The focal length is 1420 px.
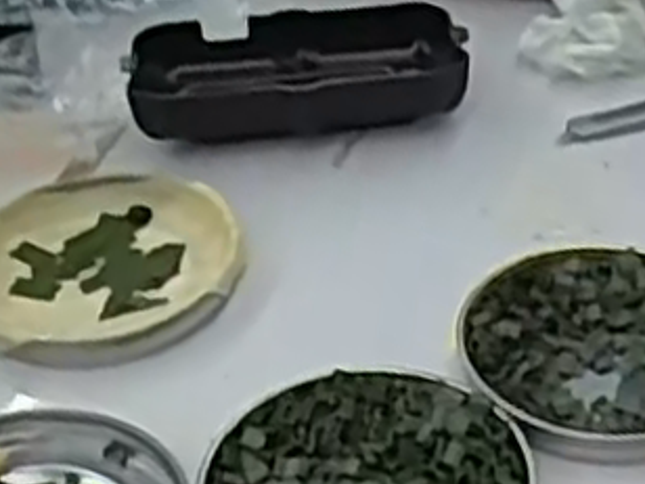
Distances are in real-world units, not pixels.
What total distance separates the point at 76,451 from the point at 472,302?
0.113m

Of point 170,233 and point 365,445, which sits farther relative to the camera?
point 170,233

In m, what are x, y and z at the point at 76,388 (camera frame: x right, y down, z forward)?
(-0.067, 0.040, 0.394)

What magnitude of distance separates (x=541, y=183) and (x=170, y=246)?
12.6 cm

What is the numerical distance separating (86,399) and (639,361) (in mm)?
150

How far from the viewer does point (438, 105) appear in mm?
474

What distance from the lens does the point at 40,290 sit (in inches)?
16.70

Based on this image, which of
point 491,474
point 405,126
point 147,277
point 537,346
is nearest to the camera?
point 491,474

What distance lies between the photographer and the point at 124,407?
1.274 feet

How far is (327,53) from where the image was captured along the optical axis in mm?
508

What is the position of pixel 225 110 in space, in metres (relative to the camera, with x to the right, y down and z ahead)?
(-0.031, -0.042, 0.464)

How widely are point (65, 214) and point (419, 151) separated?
0.117 m

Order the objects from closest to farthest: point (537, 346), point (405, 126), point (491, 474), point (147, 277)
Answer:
point (491, 474) → point (537, 346) → point (147, 277) → point (405, 126)

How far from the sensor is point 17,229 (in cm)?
44.1

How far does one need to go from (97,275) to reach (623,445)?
16.8cm

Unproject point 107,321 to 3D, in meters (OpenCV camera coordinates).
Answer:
(-0.060, 0.023, 0.408)

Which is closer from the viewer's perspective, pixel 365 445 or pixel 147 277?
pixel 365 445

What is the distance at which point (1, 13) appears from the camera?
1.699 feet

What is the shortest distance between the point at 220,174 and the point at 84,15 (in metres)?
0.102

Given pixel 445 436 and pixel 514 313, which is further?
pixel 514 313

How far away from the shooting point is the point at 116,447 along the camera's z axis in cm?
36.5

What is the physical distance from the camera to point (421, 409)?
0.358 m

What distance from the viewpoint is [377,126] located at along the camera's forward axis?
0.479 m
